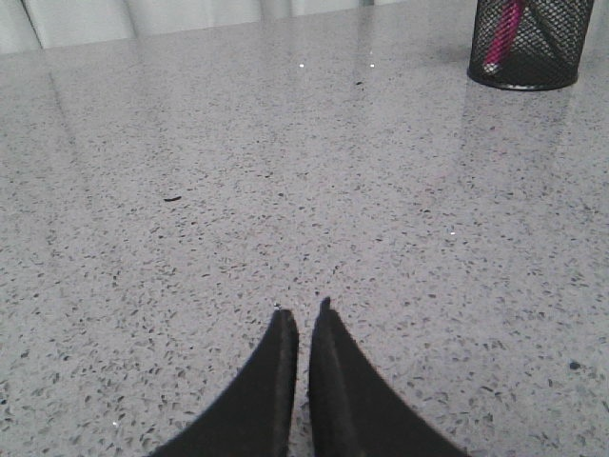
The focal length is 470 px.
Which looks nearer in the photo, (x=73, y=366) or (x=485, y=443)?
(x=485, y=443)

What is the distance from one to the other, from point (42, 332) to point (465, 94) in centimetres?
31.0

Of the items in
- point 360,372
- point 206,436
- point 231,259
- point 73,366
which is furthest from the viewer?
point 231,259

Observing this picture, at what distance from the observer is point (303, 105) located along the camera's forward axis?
35.9 cm

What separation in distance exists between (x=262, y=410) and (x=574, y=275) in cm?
16.4

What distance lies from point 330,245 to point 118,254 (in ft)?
0.325

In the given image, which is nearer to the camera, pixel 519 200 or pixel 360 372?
pixel 360 372

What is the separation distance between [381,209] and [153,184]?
0.132m

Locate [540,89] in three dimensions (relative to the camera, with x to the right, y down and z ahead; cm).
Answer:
(17.0, -8.7, 34.4)

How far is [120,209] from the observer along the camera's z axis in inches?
9.91

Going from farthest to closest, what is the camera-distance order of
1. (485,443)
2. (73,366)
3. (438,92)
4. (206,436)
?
1. (438,92)
2. (73,366)
3. (485,443)
4. (206,436)

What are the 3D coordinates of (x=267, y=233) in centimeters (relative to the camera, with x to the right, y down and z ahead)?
(-1.8, 1.2, 22.6)

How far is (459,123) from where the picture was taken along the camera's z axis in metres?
0.313

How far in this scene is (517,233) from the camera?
0.698ft

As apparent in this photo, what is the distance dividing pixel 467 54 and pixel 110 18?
1.348ft

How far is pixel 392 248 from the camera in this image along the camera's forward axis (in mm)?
211

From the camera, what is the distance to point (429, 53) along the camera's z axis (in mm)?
443

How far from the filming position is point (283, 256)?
0.692ft

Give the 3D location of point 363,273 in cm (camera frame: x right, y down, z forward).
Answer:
(2.4, 2.7, 19.8)

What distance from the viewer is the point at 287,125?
33.0cm

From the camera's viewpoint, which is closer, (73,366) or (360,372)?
(360,372)

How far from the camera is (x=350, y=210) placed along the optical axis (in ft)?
0.777
